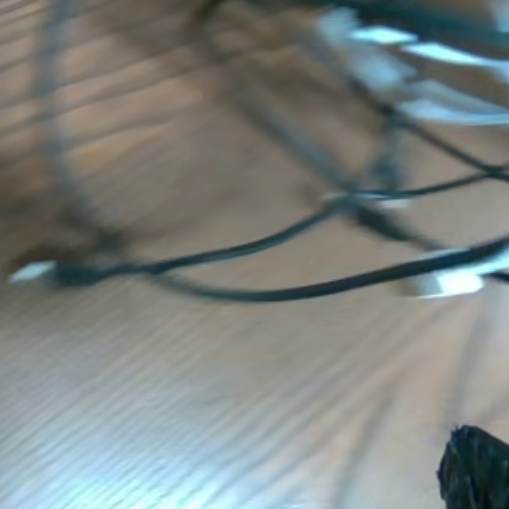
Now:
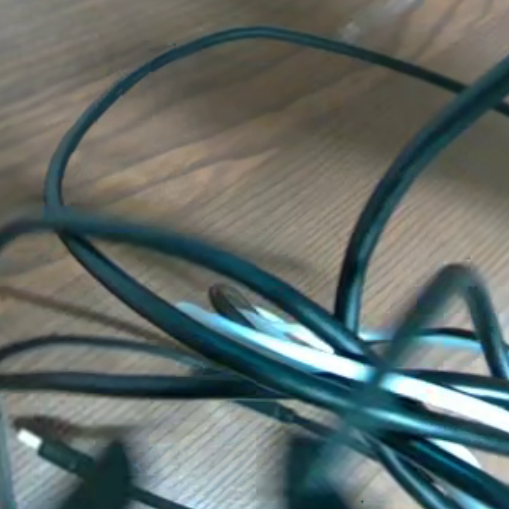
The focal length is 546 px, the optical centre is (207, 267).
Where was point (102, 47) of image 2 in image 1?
out of view
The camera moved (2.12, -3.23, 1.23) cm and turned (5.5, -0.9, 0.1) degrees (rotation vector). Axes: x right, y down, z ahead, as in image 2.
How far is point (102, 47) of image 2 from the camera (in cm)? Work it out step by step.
In image 1: out of view, so can't triangulate
Depth ≈ 29.4 cm
